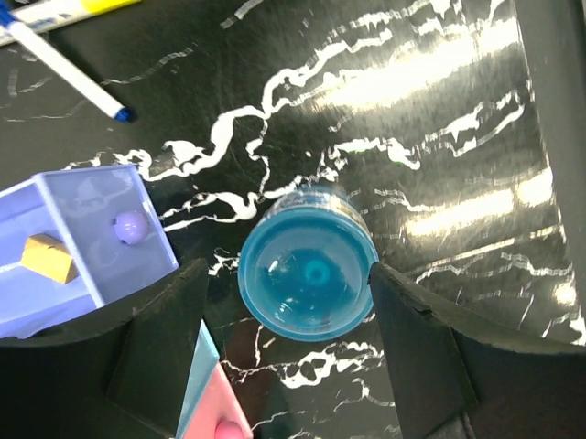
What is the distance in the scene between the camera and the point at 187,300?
0.121 m

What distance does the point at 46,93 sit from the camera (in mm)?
220

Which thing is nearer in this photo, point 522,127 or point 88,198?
point 88,198

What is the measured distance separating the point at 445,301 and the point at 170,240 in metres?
0.187

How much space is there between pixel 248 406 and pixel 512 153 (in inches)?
9.80

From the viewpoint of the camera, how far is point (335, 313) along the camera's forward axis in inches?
6.42

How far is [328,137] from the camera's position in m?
0.212

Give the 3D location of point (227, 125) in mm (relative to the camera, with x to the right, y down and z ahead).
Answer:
(-40, -59, 215)

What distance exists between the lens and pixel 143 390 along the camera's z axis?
87 millimetres

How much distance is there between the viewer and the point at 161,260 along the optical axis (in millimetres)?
225

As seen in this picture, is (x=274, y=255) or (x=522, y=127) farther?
(x=522, y=127)

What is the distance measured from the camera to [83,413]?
2.54 inches

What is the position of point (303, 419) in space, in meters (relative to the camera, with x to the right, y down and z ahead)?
(0.007, 0.148, 0.266)

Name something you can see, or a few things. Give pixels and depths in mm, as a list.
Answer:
- black marbled table [439,137]: 206 mm
- purple bin [87,210]: 175 mm
- small lilac bead [128,226]: 192 mm
- tan block [48,258]: 231 mm
- blue tape roll [307,274]: 160 mm
- pink bin [220,407]: 243 mm

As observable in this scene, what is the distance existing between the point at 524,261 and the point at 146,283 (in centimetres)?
22.8

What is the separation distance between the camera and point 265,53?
0.203 meters

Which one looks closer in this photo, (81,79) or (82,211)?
(82,211)

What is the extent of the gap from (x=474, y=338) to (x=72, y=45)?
0.836 feet
